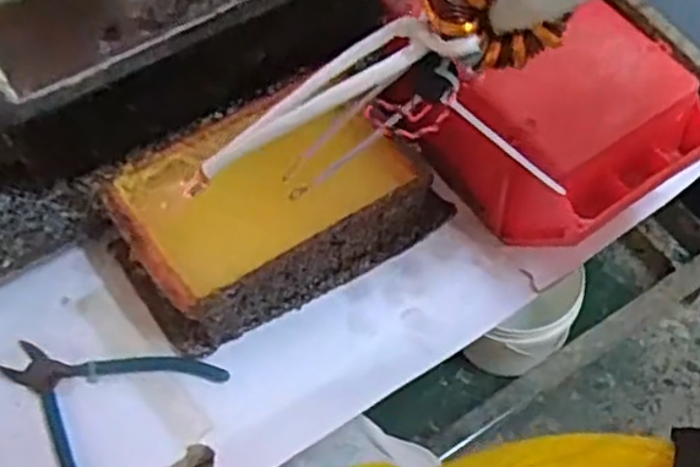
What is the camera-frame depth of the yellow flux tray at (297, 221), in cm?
58.7
